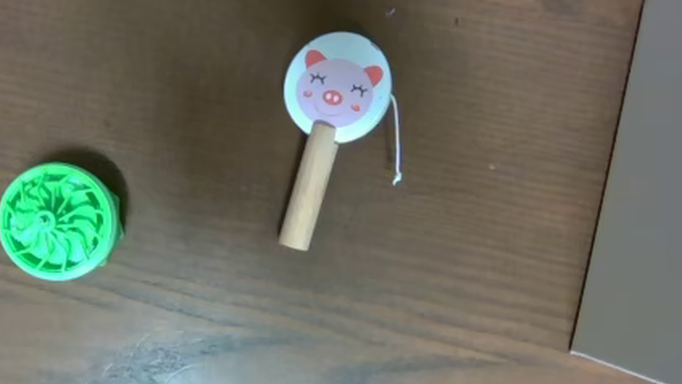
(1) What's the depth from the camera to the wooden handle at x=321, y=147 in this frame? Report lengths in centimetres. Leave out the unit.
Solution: 24.0
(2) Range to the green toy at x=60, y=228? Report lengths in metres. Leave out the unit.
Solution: 0.229
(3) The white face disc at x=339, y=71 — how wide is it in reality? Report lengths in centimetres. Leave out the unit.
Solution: 4.9
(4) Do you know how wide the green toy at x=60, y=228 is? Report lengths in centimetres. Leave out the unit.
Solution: 5.2
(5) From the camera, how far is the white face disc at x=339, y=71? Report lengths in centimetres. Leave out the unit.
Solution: 23.9
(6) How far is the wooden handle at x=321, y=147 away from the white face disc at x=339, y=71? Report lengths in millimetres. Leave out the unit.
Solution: 36
